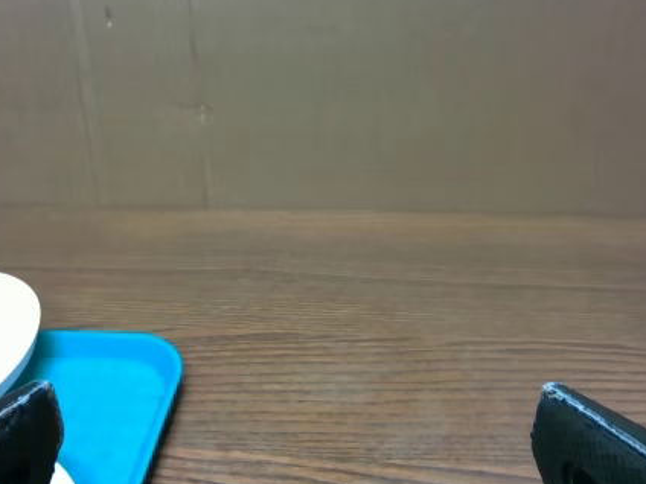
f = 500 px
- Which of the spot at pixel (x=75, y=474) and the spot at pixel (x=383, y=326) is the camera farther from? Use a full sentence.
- In this photo, of the spot at pixel (x=75, y=474) and the spot at pixel (x=383, y=326), the more distant one is the spot at pixel (x=383, y=326).
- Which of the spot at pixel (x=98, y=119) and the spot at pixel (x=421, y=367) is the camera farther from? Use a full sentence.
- In this photo, of the spot at pixel (x=98, y=119) and the spot at pixel (x=421, y=367), the more distant one is the spot at pixel (x=98, y=119).
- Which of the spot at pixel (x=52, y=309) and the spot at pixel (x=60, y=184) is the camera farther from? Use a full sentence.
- In this photo, of the spot at pixel (x=52, y=309) and the spot at pixel (x=60, y=184), the more distant one is the spot at pixel (x=60, y=184).
